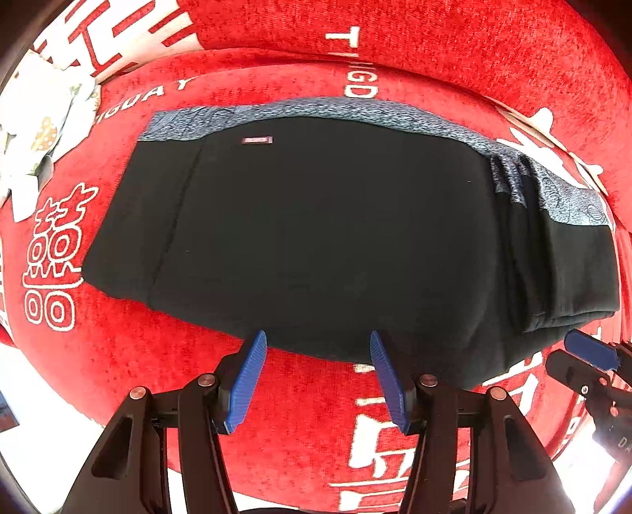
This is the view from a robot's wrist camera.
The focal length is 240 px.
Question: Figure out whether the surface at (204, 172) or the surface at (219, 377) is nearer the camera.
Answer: the surface at (219, 377)

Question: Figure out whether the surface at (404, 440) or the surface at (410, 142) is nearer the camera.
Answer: the surface at (404, 440)

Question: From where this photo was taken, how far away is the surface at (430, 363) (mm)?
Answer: roughly 140 mm

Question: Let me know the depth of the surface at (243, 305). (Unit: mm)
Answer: roughly 148 mm

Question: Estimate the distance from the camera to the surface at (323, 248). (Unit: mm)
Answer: roughly 152 mm

